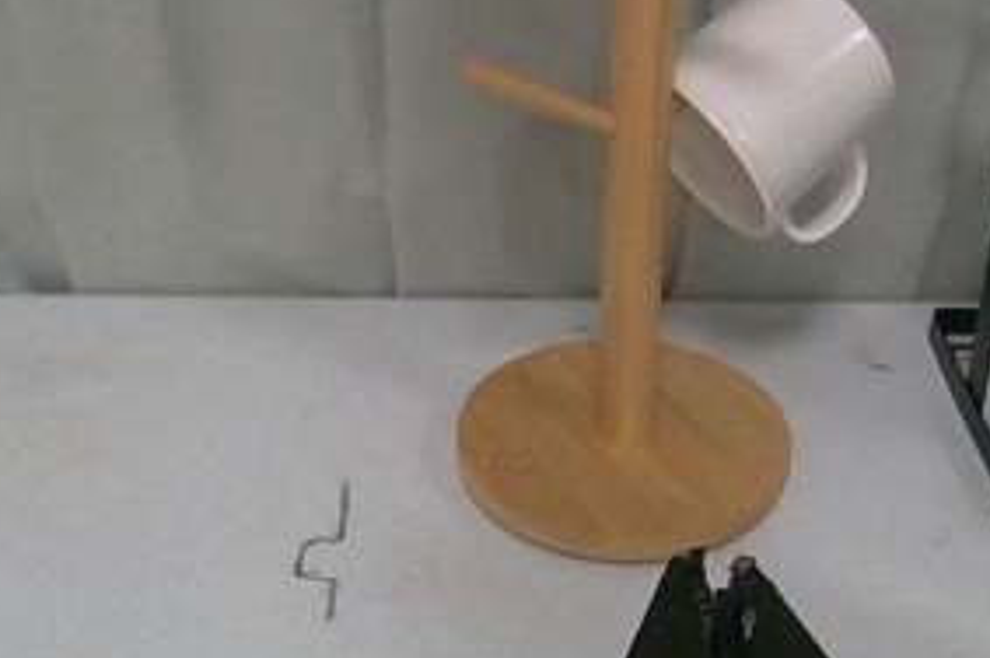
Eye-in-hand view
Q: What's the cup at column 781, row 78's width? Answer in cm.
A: 8.4 cm
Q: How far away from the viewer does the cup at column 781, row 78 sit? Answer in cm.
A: 46.1 cm
